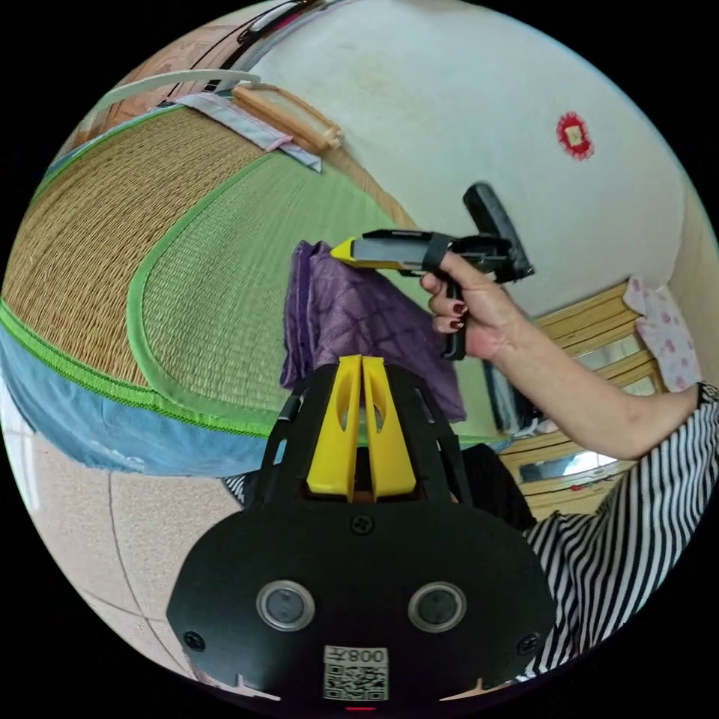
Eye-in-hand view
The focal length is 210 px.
camera range to point (255, 290) (inches) = 7
depth of point (246, 256) (inches) = 7
distance camera to point (228, 499) (inches) = 19
distance camera to point (303, 347) (inches) = 7
distance camera to point (280, 383) (inches) = 7
distant one of point (317, 193), point (252, 383) = point (317, 193)
